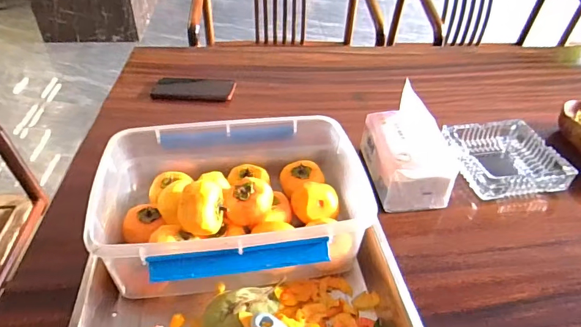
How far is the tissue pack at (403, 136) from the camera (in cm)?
63.2
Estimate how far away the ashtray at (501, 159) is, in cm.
68.4
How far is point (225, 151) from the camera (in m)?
0.483
